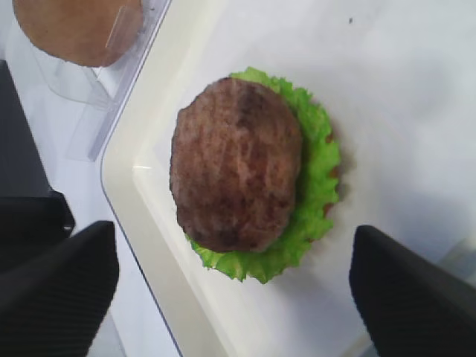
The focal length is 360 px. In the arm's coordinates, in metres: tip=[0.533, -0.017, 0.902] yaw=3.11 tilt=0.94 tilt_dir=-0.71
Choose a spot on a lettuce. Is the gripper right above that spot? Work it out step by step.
Lettuce: pixel (308, 226)
Going straight down, the gripper lands at: (335, 237)
Offset right in the picture ≈ -0.011 m
Offset up in the picture ≈ 0.005 m
Picture right, in the arm's axes = (cos(yaw), sin(yaw)) = (cos(3.11), sin(3.11)) = (-1.000, 0.032)
Picture up, in the arm's axes = (-sin(yaw), cos(yaw)) = (-0.032, -1.000)
Move = offset right × picture right + offset up × picture up = -0.011 × (-1.000, 0.032) + 0.005 × (-0.032, -1.000) = (0.011, -0.005) m
Target = tip + move = (0.533, -0.017) + (0.011, -0.005) = (0.544, -0.022) m
Length of the move = √(0.011² + (-0.005)²) = 0.012 m
Lined up (within 0.02 m)? 0.012 < 0.02, so yes
